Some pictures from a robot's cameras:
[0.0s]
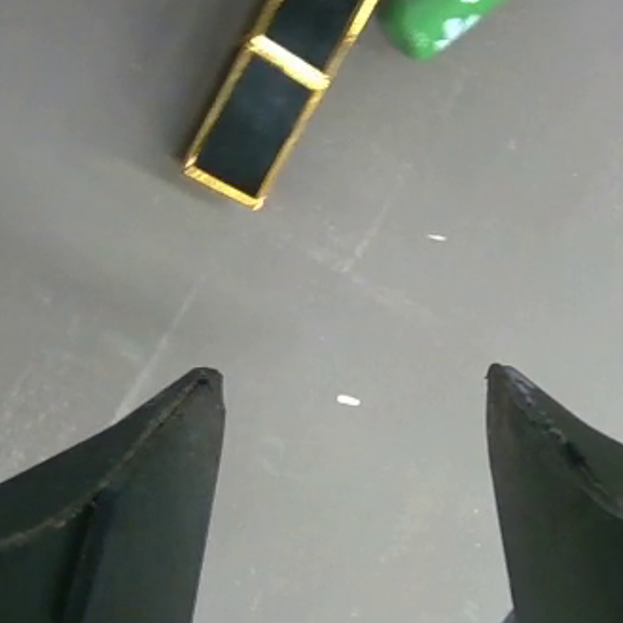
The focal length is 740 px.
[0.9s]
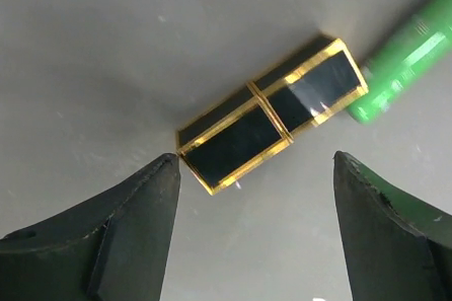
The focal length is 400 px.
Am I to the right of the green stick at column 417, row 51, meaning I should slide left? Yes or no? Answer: no
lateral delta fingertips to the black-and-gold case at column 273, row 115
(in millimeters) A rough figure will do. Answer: right: 7 mm
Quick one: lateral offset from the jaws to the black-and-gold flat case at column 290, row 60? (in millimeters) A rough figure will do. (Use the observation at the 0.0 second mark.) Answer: left: 16 mm
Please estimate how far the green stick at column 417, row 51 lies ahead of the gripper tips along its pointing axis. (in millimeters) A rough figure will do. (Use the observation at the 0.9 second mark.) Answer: 39 mm
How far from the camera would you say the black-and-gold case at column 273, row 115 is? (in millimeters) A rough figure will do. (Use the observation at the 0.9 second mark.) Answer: 151 mm
